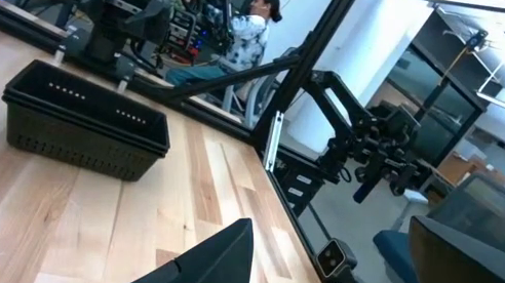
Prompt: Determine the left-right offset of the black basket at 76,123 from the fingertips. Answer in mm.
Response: 240 mm to the left.

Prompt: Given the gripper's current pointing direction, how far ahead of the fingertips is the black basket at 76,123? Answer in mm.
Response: 238 mm.

